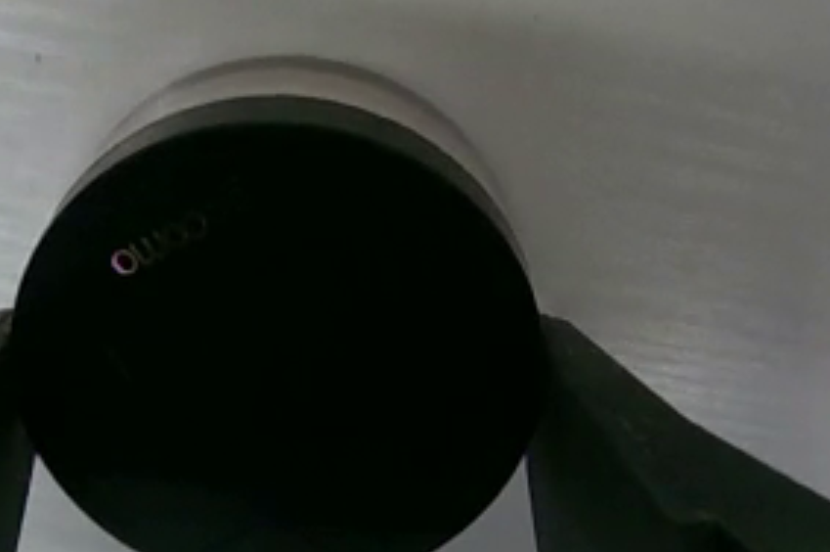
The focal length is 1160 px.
**Question:** Would you mind estimating how wide the black round compact is (metres)? Number only.
**Answer:** 0.061

